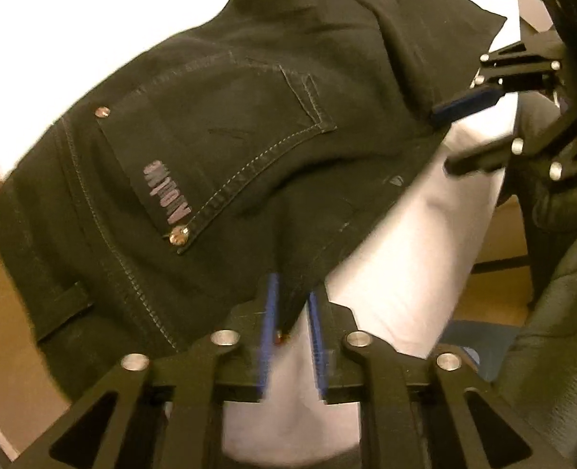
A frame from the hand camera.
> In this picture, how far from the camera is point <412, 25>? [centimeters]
23.2cm
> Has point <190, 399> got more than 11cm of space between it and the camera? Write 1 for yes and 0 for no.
0
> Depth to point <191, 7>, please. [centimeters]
28.8cm
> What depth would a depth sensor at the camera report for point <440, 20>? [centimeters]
24.4cm
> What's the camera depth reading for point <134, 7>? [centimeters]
28.7cm
